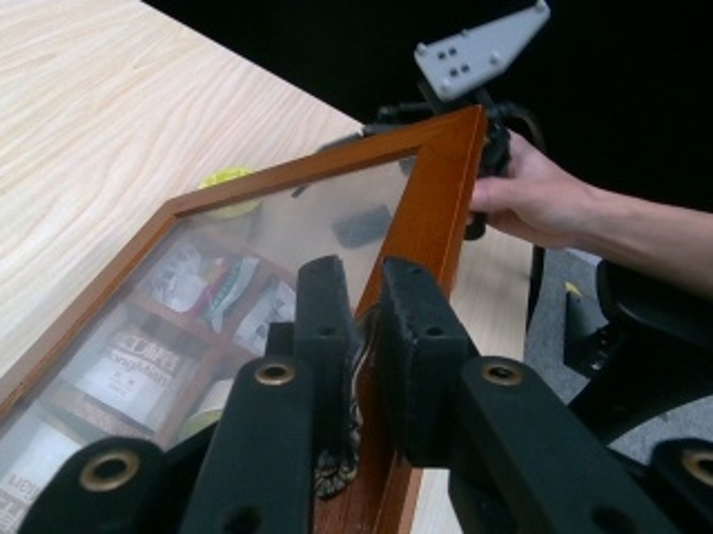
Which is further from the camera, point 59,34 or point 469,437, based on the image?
point 59,34

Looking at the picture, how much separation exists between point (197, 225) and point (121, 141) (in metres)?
0.17

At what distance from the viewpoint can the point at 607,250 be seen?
0.40 m

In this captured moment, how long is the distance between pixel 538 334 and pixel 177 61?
51.26 inches

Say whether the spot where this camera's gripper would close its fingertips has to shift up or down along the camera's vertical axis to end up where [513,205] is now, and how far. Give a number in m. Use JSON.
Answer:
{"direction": "up", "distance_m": 0.051}

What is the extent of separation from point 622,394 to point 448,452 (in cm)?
49.2

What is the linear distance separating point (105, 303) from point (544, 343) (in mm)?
1413

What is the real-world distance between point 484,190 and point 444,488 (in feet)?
0.65

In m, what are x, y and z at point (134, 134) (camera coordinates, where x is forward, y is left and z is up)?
(0.389, 0.186, 0.111)

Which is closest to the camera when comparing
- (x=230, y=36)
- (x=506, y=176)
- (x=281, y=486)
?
(x=281, y=486)

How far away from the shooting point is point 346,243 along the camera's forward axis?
0.19 meters

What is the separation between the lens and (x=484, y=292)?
457mm

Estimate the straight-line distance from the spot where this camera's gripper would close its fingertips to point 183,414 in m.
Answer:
0.10

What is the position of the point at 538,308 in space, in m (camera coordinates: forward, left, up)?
(1.552, -0.558, -0.128)

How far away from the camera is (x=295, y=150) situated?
18.32 inches

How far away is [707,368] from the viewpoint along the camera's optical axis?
41.4 cm

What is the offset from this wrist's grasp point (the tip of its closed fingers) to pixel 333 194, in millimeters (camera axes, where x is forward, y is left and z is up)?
(112, 11, 41)

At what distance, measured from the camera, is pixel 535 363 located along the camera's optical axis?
1.40 meters

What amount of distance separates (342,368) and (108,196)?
1.066 feet

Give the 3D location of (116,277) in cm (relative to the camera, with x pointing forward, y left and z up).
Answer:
(25.8, 13.3, -0.6)

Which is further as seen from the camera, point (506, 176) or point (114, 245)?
point (506, 176)

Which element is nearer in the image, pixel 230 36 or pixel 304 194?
pixel 304 194

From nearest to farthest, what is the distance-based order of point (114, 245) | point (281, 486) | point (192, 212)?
point (281, 486)
point (192, 212)
point (114, 245)

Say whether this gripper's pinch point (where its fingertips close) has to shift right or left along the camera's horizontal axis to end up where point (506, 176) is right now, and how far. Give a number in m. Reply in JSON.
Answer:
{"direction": "right", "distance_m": 0.108}

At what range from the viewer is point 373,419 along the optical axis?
9.6cm

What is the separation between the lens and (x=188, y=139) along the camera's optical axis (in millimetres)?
413

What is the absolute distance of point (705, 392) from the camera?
0.46 metres
